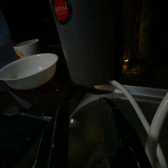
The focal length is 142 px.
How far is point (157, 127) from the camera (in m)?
0.111
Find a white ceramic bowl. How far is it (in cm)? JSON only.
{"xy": [28, 69], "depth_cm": 41.1}
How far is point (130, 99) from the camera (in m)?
0.284
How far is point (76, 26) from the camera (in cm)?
25.1
